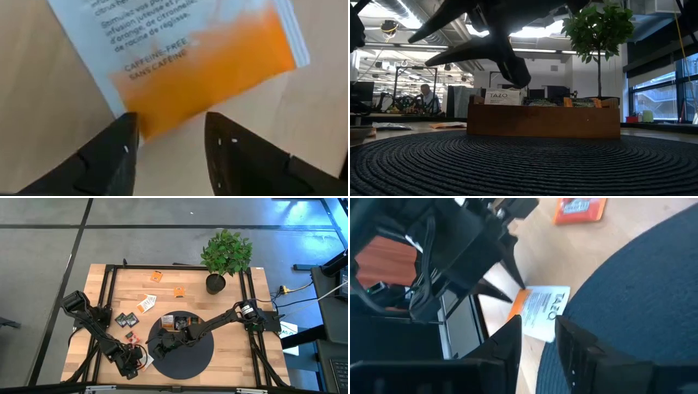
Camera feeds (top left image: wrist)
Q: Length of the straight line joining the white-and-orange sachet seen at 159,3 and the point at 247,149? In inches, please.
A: ~1.9 in
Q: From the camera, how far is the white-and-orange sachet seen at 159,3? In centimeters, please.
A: ~9.9 cm
